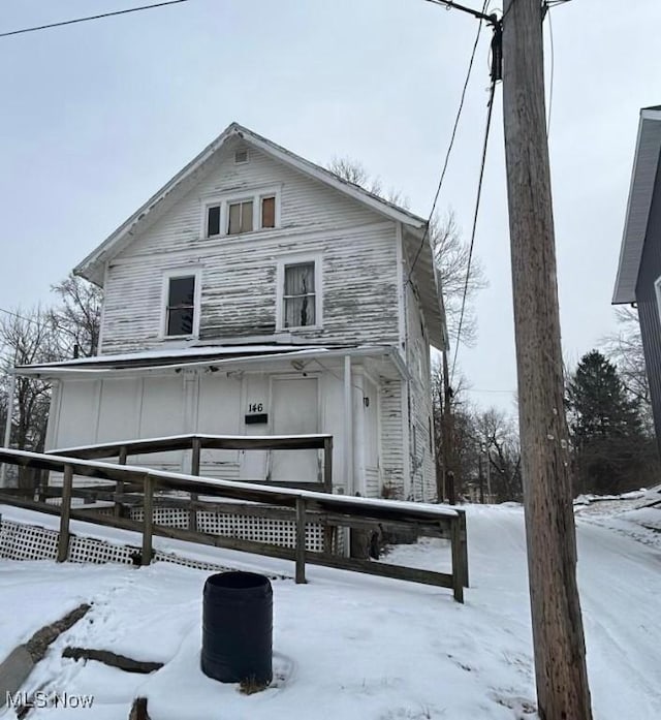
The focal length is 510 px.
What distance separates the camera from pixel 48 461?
6480mm

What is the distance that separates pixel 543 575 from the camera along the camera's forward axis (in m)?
2.90

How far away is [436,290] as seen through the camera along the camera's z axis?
1438 cm

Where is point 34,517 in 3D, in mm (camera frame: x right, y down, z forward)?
(-3948, 2094, 6801)

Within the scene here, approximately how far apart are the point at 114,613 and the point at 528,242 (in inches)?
167

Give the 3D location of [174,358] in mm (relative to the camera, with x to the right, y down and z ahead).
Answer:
(-3132, -21, 10203)

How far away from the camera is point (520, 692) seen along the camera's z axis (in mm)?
3143

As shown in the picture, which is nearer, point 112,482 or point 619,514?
point 112,482

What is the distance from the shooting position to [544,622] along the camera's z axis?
2863 millimetres

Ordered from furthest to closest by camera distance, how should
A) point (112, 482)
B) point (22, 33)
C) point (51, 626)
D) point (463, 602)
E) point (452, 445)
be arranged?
point (452, 445) > point (112, 482) > point (22, 33) > point (463, 602) > point (51, 626)

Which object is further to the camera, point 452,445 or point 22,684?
point 452,445

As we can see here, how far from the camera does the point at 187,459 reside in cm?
1039

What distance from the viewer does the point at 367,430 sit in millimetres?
10359

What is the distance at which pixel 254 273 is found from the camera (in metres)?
12.3

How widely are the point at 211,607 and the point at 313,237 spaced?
32.6 ft

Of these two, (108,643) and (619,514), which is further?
(619,514)

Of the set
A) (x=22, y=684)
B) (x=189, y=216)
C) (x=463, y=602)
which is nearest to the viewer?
(x=22, y=684)

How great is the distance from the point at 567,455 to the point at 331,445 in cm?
449

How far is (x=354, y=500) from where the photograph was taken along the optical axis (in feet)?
17.2

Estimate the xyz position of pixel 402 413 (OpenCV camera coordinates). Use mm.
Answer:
(1565, 1171, 11117)

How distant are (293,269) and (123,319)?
4.63 m

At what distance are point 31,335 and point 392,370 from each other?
26073 millimetres

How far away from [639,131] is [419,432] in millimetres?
8390
